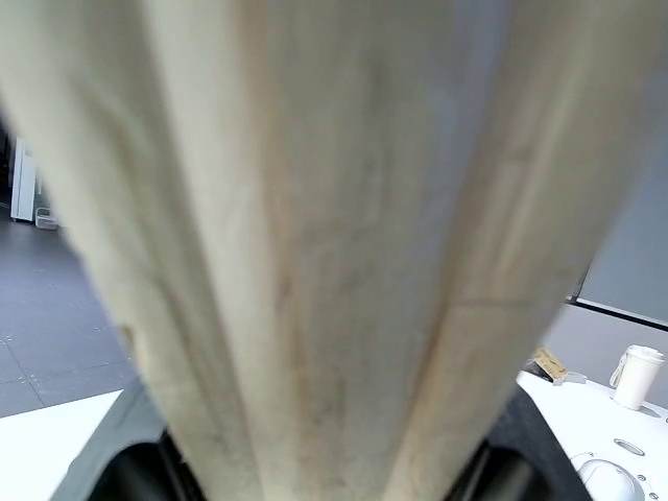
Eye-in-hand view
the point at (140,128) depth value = 4.2 centimetres
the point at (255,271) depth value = 4.5 centimetres
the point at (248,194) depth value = 4.3 centimetres
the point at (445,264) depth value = 4.5 centimetres
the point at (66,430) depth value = 37.5 centimetres
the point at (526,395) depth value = 6.2 centimetres
